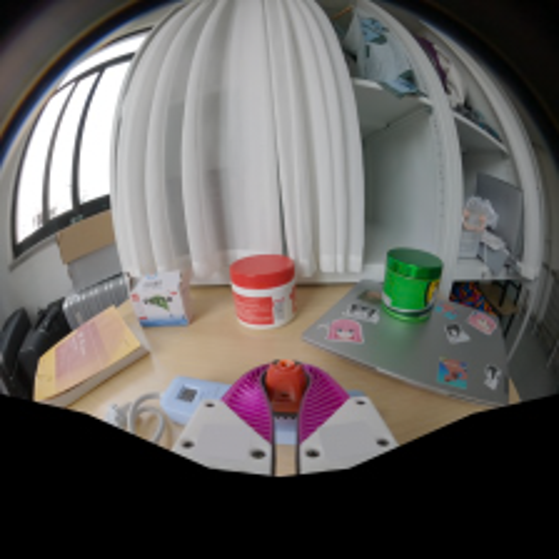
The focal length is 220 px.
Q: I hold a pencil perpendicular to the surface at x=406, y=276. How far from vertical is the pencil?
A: 86°
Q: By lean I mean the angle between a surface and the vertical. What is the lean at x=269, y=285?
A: 6°
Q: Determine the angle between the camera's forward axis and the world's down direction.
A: 66°
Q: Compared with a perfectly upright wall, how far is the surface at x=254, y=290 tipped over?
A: 5°
